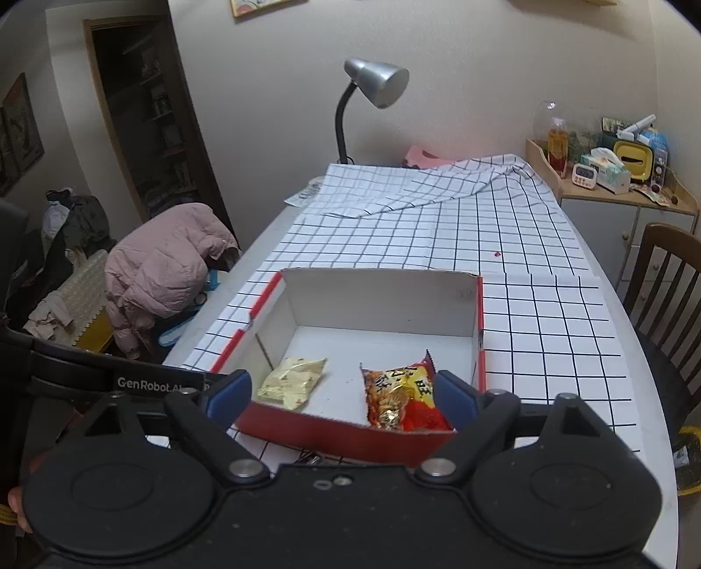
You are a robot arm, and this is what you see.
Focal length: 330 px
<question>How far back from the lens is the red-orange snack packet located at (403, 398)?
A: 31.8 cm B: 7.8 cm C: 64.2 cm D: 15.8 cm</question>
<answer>A</answer>
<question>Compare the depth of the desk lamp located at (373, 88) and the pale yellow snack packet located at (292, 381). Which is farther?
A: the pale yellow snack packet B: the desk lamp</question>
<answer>B</answer>
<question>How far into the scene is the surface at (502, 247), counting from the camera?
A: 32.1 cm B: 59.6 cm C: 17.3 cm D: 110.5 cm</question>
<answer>B</answer>
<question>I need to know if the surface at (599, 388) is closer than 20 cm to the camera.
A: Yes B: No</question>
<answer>B</answer>
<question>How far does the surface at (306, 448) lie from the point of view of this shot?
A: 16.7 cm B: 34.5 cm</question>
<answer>B</answer>
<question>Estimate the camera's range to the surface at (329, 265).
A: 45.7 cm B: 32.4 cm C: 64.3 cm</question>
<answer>C</answer>
